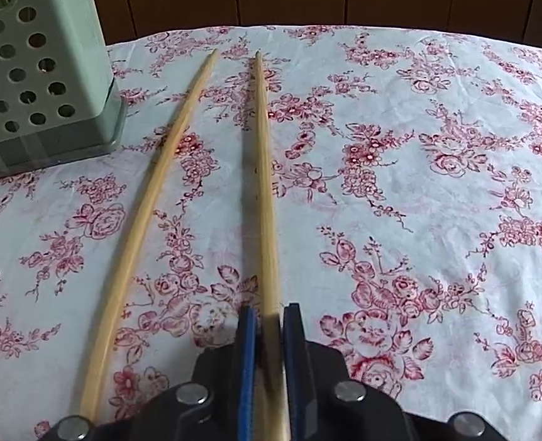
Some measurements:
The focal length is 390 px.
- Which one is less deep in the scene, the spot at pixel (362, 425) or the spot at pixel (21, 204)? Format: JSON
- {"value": "spot at pixel (362, 425)"}
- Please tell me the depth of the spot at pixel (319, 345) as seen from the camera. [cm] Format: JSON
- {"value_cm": 10}
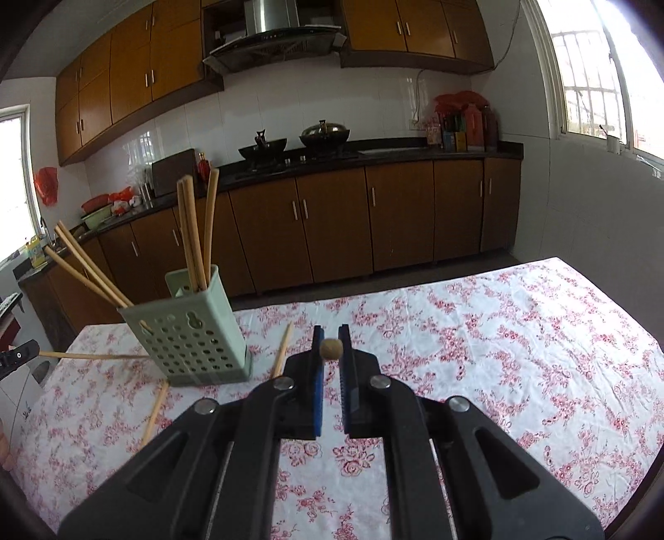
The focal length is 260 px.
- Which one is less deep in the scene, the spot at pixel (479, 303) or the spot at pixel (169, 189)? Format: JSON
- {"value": "spot at pixel (479, 303)"}
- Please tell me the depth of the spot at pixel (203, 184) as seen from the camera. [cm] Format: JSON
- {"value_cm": 149}
